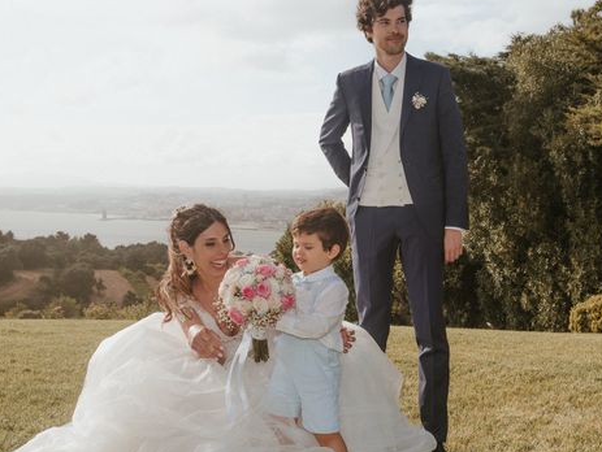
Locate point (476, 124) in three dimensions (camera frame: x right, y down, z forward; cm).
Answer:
(521, -303, 2194)

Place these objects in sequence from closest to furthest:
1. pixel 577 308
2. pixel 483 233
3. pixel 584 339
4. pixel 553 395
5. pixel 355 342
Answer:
pixel 355 342, pixel 553 395, pixel 584 339, pixel 577 308, pixel 483 233

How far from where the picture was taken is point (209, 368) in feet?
14.5

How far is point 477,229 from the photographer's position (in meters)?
21.8

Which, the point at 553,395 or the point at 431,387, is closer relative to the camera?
the point at 431,387

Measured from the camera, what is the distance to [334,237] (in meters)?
4.10

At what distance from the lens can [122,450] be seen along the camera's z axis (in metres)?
4.26

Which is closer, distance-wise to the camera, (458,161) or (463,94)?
(458,161)

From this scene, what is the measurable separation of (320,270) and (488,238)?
18.2 m

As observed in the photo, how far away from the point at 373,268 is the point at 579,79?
55.2ft

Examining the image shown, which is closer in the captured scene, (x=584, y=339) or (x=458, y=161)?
(x=458, y=161)

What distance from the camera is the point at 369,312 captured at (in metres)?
4.74

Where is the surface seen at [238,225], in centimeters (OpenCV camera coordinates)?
(-51, 0, 612)

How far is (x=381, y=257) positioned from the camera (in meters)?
4.65

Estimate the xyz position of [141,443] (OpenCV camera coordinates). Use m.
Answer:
(-0.91, 1.24, 4.25)

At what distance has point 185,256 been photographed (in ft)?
15.5

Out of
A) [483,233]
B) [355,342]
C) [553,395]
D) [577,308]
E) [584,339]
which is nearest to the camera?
[355,342]

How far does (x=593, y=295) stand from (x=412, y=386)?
12068 mm

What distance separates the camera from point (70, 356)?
9.92 meters

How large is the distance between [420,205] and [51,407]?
409 cm

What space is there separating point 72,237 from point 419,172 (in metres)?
24.0

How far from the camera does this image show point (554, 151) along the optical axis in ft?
61.4

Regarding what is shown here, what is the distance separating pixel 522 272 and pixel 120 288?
1261 centimetres
